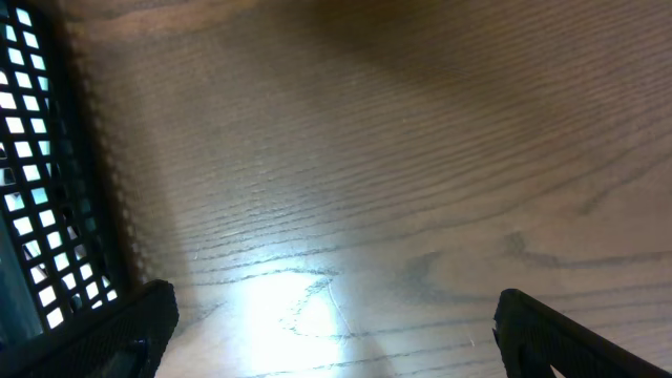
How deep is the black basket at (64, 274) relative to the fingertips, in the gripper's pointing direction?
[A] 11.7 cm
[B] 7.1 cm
[B]
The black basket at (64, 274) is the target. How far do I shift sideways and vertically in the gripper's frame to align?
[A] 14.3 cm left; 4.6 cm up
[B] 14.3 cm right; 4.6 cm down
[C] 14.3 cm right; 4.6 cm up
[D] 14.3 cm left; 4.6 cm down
[D]
